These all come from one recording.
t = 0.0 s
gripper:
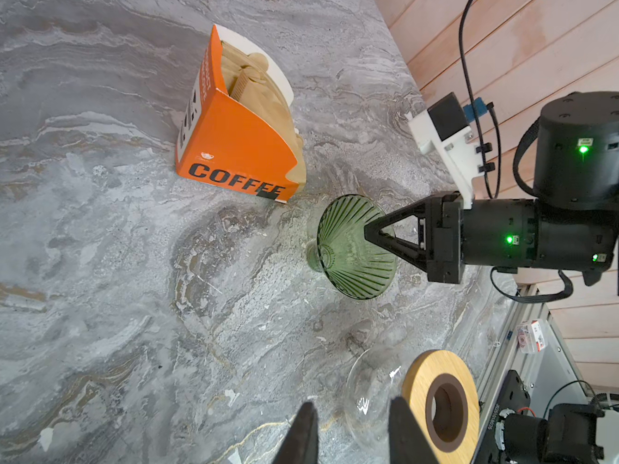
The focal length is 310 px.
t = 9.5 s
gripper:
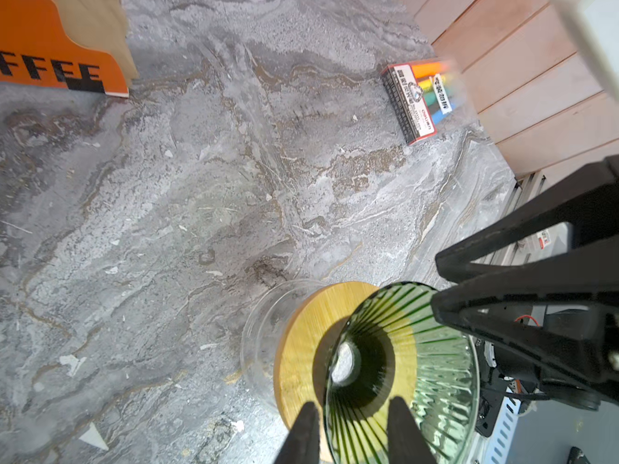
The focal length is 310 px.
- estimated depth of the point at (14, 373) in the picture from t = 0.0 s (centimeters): 23.1
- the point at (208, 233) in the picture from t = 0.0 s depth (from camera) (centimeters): 31.3
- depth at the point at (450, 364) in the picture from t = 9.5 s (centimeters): 17.1
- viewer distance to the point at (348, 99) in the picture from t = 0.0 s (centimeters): 45.5
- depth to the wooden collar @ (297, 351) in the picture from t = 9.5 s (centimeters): 17.8
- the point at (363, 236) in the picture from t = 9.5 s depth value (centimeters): 33.9
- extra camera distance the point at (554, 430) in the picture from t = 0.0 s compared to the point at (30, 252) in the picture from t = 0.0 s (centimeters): 12.2
